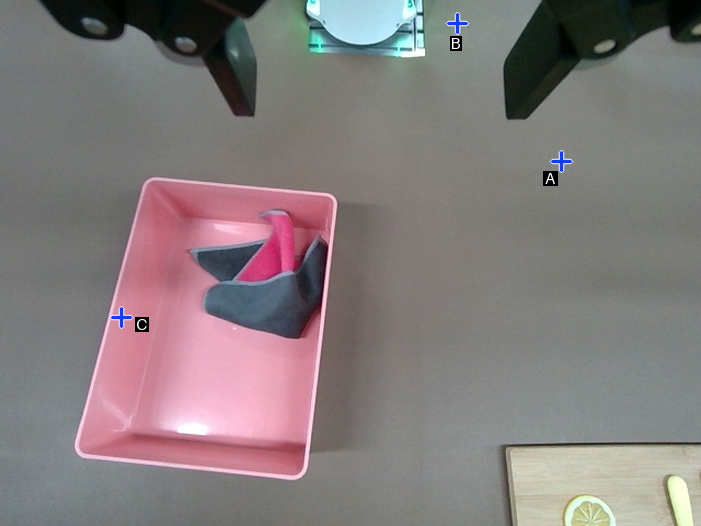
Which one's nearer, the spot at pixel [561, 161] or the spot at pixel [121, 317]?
spot at pixel [121, 317]
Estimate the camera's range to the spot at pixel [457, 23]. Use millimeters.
731
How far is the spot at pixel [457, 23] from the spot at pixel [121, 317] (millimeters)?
702
